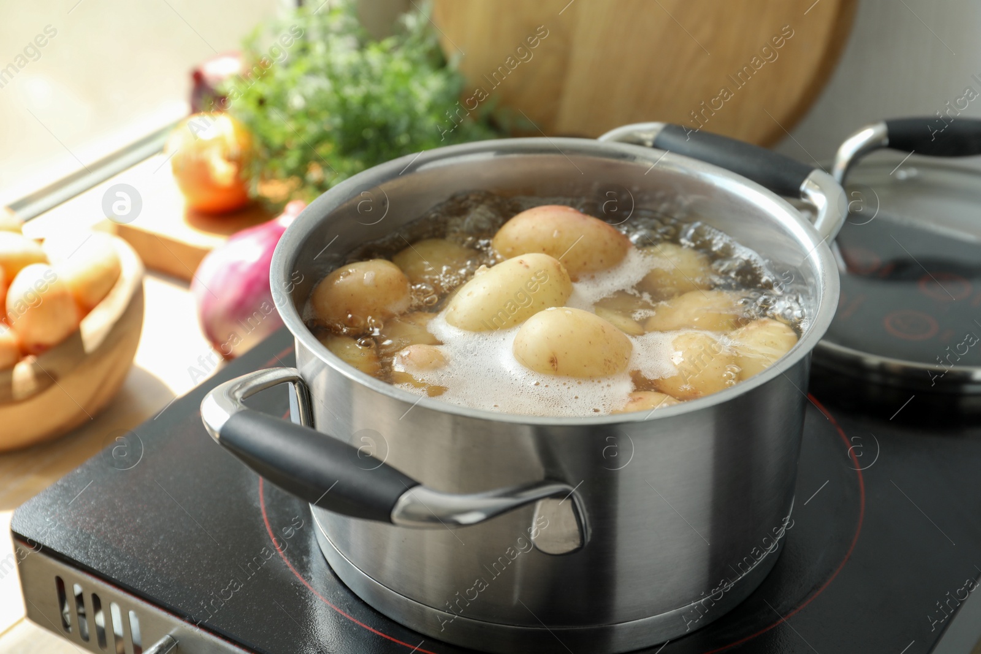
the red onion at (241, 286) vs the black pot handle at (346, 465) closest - The black pot handle.
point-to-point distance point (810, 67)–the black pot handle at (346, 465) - 45.3 cm.
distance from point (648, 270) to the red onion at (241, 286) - 26.1 cm.
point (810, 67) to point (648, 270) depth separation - 19.7 cm.
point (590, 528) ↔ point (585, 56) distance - 45.3 cm.
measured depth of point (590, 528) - 42.3 cm.
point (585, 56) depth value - 81.1 cm.
